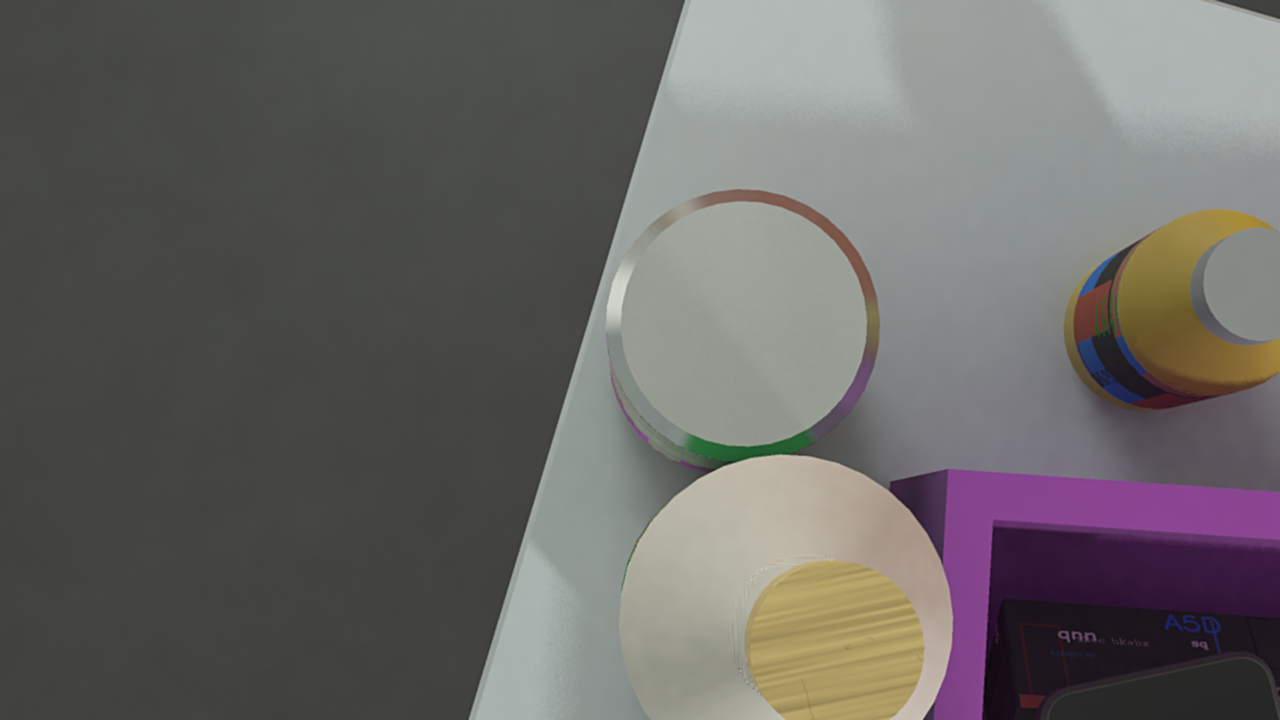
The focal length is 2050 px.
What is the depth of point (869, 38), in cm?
66.8
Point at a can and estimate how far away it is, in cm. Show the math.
Location: (740, 329)
Opposite edges: (608, 355), (876, 295)
Size in the image = sqrt((876 - 608)^2 + (355 - 295)^2) = 275 px
Physical size ≈ 7.4 cm
Distance = focal length * physical size / size in the image = 2050 * 7.4 / 275 = 55.2 cm
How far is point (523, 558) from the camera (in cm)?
65.3
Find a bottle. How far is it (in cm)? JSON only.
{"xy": [778, 620], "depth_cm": 35.2}
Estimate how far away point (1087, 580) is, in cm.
65.0
